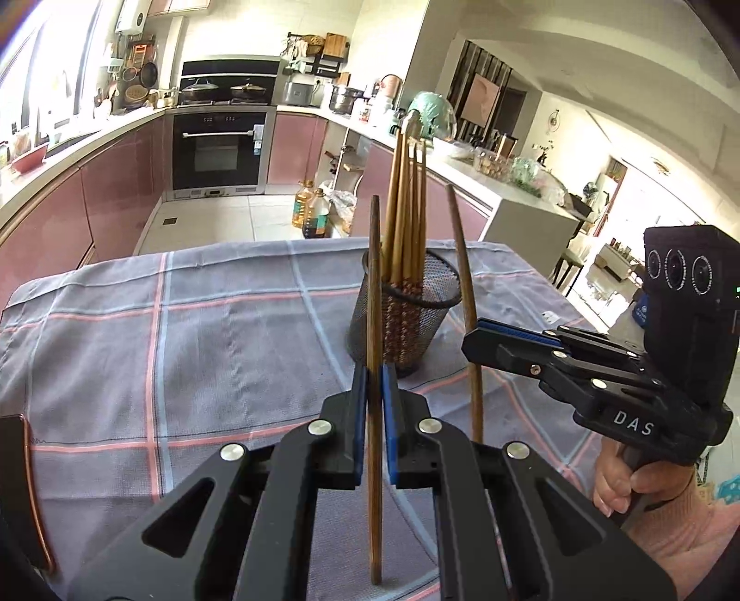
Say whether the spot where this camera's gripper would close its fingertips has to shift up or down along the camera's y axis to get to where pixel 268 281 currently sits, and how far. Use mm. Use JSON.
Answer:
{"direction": "up", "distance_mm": 54}

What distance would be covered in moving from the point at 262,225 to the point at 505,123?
149.40 inches

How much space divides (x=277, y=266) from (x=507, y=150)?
1.211 metres

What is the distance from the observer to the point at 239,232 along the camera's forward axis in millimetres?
1694

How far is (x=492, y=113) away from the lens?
3040 millimetres

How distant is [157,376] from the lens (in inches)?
7.31

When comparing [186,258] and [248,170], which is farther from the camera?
[248,170]

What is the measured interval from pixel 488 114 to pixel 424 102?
2.438m

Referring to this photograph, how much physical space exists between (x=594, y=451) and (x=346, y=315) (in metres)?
0.344

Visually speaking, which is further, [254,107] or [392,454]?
[254,107]

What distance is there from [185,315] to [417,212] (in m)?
0.250

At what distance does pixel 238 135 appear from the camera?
1749 millimetres

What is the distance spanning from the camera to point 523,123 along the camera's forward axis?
11.087 feet

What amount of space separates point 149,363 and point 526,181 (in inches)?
50.12

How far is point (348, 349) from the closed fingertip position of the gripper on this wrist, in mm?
144

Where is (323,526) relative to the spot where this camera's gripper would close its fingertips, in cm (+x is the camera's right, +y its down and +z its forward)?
(-3.3, 11.8, 1.3)

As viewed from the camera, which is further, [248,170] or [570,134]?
[570,134]

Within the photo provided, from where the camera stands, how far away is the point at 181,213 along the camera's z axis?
170.9 cm

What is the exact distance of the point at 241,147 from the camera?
1.833 m

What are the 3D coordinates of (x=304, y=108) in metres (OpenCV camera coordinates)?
(-0.542, -1.521, 1.861)

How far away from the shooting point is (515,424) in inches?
9.52

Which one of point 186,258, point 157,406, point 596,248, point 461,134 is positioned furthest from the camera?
point 596,248

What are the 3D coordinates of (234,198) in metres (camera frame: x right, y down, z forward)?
(-1.134, -0.826, 2.050)

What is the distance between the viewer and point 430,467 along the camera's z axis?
0.217 feet

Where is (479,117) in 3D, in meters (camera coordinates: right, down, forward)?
(1.415, -2.394, 3.006)

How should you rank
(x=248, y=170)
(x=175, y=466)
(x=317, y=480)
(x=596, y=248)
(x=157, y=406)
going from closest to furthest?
(x=317, y=480) < (x=175, y=466) < (x=157, y=406) < (x=248, y=170) < (x=596, y=248)

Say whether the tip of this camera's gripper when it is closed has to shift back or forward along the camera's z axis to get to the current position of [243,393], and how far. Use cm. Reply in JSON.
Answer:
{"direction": "forward", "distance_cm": 7.7}
